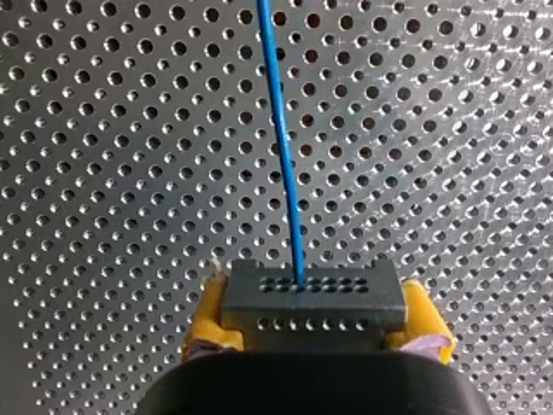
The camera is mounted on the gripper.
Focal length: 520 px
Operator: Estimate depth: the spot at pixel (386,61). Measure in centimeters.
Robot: about 32.2 cm
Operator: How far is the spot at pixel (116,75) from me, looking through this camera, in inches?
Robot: about 13.2 in
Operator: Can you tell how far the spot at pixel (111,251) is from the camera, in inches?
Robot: about 15.1 in
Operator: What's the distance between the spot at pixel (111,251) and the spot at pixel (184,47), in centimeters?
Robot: about 15.5 cm
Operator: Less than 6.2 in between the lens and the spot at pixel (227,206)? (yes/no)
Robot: no
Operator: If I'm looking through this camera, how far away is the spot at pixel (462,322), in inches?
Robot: about 15.8 in
